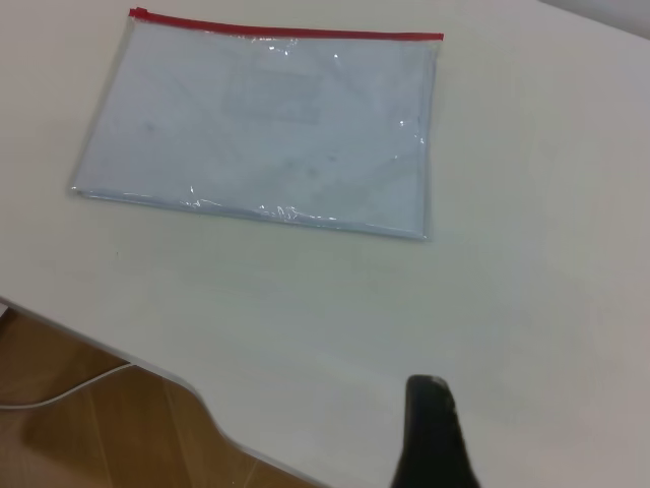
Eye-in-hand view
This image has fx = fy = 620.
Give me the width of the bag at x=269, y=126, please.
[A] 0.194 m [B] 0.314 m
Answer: [B] 0.314 m
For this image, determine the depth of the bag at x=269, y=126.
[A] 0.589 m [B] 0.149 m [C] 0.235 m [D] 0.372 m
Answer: [A] 0.589 m
